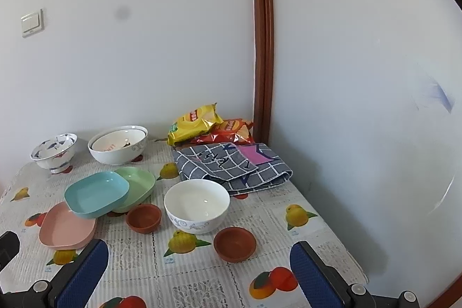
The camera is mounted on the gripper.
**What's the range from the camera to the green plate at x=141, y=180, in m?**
0.537 m

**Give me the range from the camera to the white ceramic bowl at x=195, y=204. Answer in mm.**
439 mm

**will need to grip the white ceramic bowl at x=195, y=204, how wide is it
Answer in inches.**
4.7 in

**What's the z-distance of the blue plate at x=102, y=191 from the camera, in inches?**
18.2 in

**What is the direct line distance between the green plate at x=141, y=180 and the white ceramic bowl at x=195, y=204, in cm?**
17.8 cm

